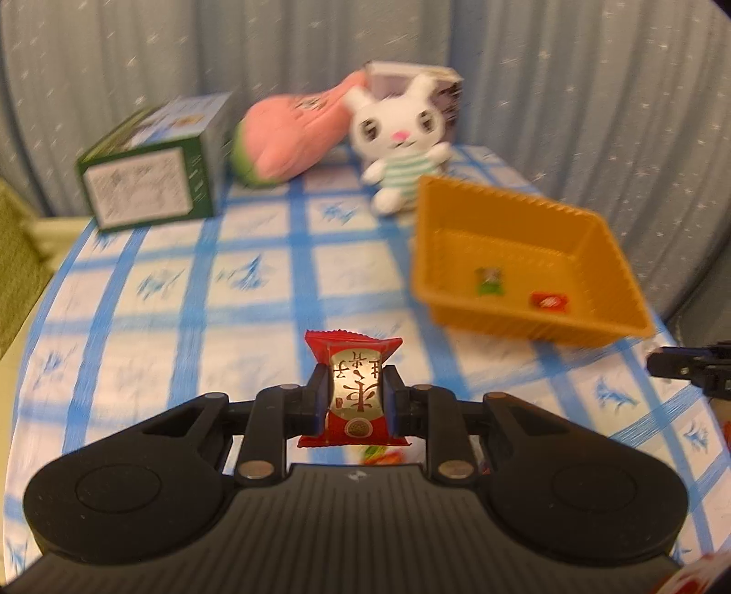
camera depth of point (455, 39): 55.9 centimeters
camera range gap point (389, 206) over point (126, 333): 14.0 centimeters
depth to point (389, 323): 33.2 centimeters
point (439, 126) distance from lens: 41.3 centimeters
point (389, 323) → point (439, 126) length: 27.5 centimeters
depth of point (568, 254): 41.9 centimeters
point (527, 346) z-depth: 31.8 centimeters
range point (568, 254) to point (527, 346): 19.4 centimeters
